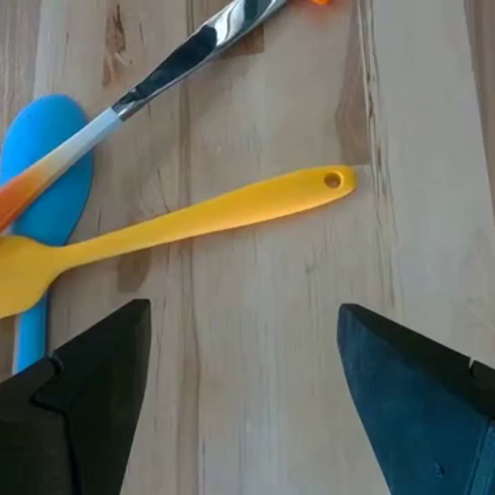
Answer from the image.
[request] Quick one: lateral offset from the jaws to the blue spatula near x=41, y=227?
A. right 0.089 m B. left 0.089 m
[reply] B. left 0.089 m
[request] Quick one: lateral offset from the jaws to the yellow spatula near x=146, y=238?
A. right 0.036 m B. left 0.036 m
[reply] B. left 0.036 m
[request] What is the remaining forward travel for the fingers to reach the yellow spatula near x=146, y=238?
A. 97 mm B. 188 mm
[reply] A. 97 mm
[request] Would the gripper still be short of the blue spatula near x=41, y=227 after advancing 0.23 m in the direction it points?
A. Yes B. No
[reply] B. No
